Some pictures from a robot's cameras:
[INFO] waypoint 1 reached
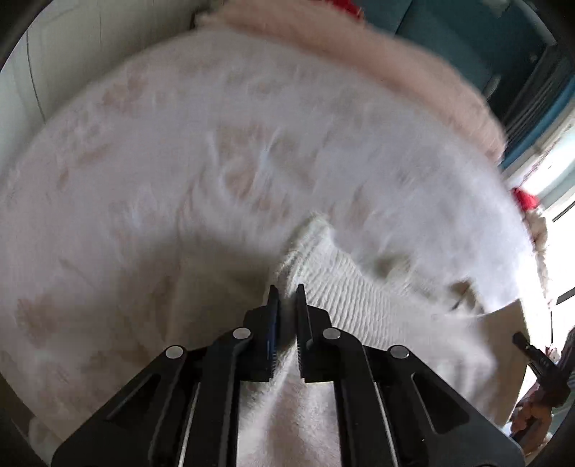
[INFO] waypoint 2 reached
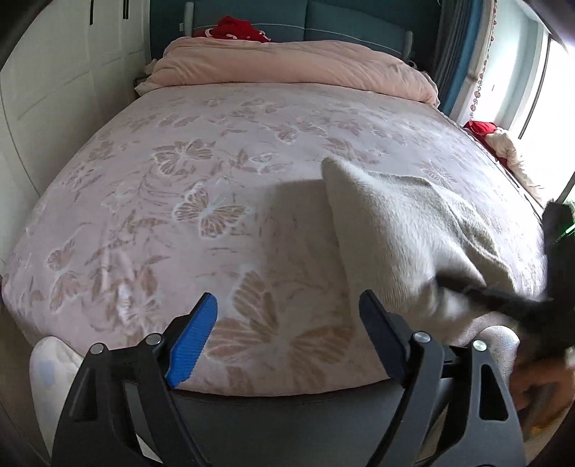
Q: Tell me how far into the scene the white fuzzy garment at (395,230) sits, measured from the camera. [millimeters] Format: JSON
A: {"result_mm": 214}
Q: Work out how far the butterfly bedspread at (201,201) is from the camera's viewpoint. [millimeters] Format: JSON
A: {"result_mm": 306}
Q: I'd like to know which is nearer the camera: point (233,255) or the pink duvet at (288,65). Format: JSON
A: {"result": "point (233,255)"}
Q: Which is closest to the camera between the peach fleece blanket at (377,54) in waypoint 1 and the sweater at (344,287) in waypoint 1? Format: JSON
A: {"result": "sweater"}
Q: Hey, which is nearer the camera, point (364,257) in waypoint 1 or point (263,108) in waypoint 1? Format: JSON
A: {"result": "point (364,257) in waypoint 1"}
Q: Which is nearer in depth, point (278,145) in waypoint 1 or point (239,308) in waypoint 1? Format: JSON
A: {"result": "point (239,308) in waypoint 1"}
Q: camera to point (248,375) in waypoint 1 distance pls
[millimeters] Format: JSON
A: {"result_mm": 62}
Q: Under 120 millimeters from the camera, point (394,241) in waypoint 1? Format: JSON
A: {"result": false}
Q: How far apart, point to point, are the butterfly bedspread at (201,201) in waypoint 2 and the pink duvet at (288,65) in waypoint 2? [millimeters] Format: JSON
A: {"result_mm": 868}
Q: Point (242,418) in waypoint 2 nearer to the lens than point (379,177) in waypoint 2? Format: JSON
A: {"result": true}
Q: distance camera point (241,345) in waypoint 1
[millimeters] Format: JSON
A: {"result_mm": 69}
